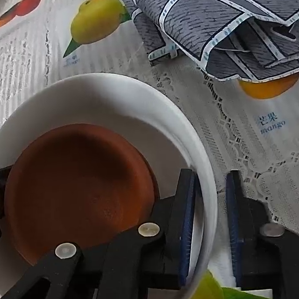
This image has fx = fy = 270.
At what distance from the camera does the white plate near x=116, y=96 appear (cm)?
13.0 cm

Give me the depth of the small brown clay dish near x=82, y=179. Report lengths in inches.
5.1 in

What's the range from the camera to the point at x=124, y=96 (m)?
0.127 m

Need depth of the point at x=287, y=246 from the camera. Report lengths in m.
0.067 m

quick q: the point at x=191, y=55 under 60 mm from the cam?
nope

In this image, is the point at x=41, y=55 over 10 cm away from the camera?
yep

